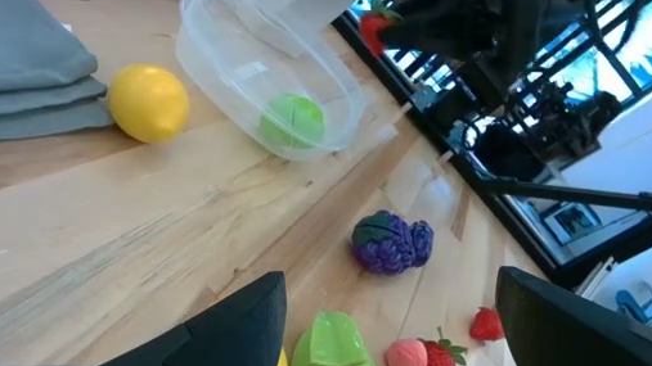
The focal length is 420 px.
### If this image were spun half a turn, would the gripper appear right of the yellow toy lemon at 148,103?
no

### Looking at this photo's reflection in a mirror, which side of the picture is the yellow toy lemon at 148,103 on, right or left?
right

### If the red strawberry at 445,356 switched sides relative to the gripper, would it end up on the camera's left?
yes

